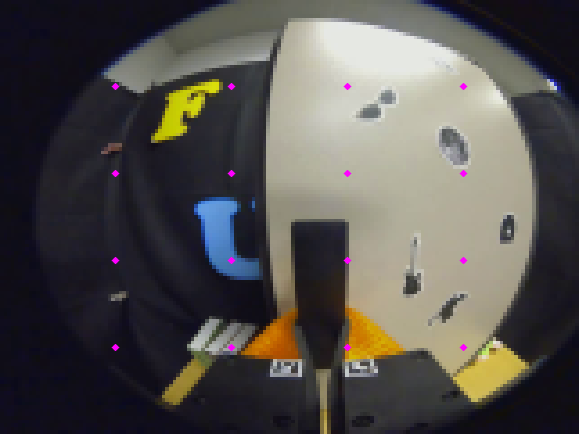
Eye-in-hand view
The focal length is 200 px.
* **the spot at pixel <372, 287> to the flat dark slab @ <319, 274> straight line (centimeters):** 6
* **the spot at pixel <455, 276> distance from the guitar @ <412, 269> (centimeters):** 6
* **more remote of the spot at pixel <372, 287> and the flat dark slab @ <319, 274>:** spot at pixel <372, 287>
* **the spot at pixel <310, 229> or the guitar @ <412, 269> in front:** spot at pixel <310, 229>
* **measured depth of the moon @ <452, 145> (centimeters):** 12
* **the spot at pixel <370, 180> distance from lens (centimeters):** 13
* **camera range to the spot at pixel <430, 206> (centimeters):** 13
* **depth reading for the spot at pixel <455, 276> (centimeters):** 13
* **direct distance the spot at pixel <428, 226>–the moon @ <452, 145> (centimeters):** 9
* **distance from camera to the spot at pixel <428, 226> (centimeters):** 13
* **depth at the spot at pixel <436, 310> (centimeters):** 13
